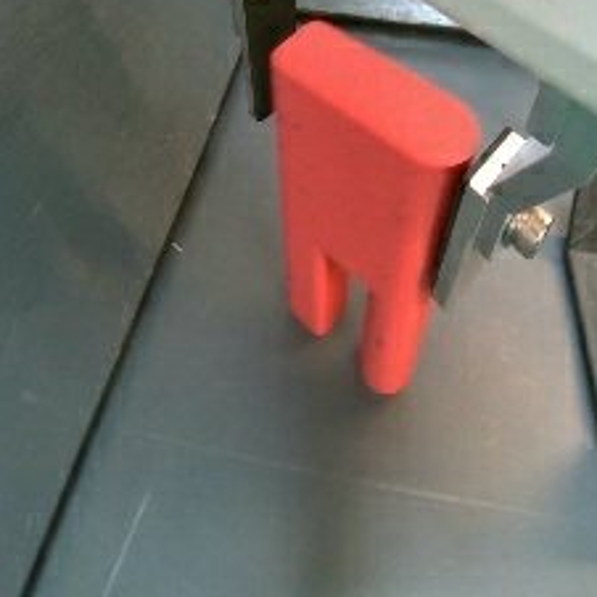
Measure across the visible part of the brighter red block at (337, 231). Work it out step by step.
Physical span ≈ 10.1 cm
Edge pixels: (310, 329), (386, 59)
Span in pixels = √((386 - 310)² + (329 - 59)²) = 280 px
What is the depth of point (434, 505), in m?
0.161
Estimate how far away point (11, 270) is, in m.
0.156
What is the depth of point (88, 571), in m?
0.149
